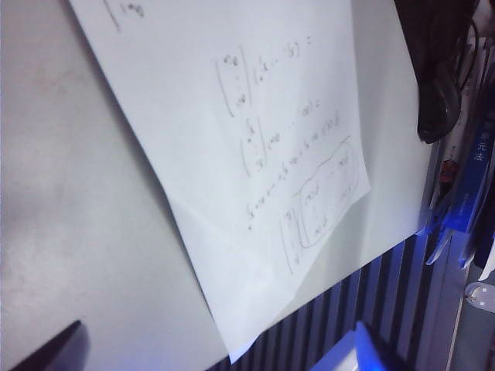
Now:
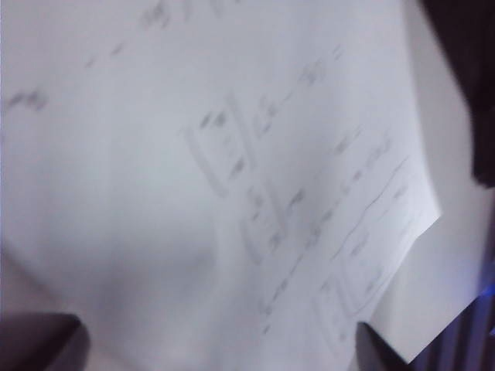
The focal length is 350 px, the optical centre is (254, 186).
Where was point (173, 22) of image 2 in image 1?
out of view
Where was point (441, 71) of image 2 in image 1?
[398, 48]
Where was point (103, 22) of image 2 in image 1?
out of view
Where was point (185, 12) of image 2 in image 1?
out of view
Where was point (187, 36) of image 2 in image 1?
out of view
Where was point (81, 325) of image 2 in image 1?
on the gripper
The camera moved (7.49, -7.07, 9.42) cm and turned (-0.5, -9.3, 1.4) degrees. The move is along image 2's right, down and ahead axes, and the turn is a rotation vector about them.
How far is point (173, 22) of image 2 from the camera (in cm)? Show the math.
Match in image 1: out of view, so can't triangulate
Depth by eye ~ 10.2 cm
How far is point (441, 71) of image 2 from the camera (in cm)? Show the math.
Match in image 1: (398, 48)
Lens distortion: small
Without the rotation = (398, 48) rotated by (0.5, 9.3, -1.4) degrees = (467, 28)
Parallax in y = 28 - 71 = -43 px
Pixels from centre = 28 - 186 = -158 px
Depth = (focal length * move down - pixels from centre * move ahead) / parallax = (350 * (-7.07) - (-158) * 9.42) / (-43) = (-2474.5 - (-1488.36)) / (-43) = -986.14 / (-43) = 22.9 cm
